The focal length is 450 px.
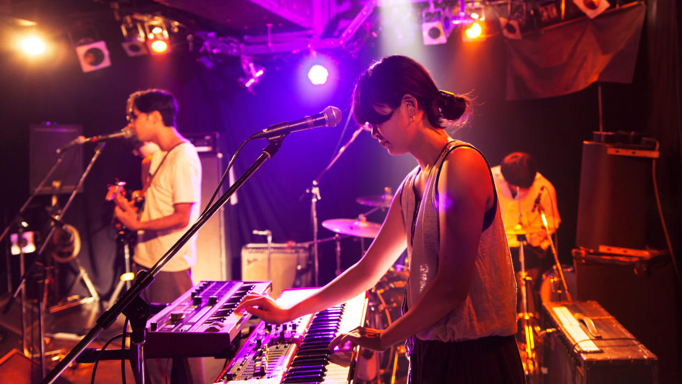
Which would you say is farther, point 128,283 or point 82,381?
point 128,283

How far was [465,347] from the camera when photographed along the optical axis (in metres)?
1.37

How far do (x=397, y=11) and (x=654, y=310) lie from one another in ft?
14.8

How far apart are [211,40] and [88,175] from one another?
3.13 meters

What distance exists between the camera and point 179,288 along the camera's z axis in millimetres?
3107

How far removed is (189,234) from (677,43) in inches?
170

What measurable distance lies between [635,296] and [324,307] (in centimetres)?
311

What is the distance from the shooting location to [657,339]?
12.1 ft

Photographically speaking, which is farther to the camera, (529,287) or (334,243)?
(334,243)

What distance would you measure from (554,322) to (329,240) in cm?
375

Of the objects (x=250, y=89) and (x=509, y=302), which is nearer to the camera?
(x=509, y=302)

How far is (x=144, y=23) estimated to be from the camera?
623 centimetres

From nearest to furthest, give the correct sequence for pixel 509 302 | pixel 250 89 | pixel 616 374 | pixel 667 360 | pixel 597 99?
pixel 509 302, pixel 616 374, pixel 667 360, pixel 597 99, pixel 250 89

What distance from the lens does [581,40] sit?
5.04 meters

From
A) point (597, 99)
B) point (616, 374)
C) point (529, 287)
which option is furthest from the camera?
point (597, 99)

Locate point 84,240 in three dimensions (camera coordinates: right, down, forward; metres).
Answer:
(-4.16, 0.78, 7.28)

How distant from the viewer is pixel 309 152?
6.93 m

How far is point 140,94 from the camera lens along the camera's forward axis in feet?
11.2

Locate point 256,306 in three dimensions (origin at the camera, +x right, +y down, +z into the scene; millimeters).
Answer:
(-349, 470, 1846)

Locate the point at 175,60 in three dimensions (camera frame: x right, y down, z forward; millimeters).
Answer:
(-2595, -2073, 7051)

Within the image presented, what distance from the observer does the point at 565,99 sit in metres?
5.79

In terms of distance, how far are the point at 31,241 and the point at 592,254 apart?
17.8 ft

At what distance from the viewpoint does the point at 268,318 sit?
181 cm
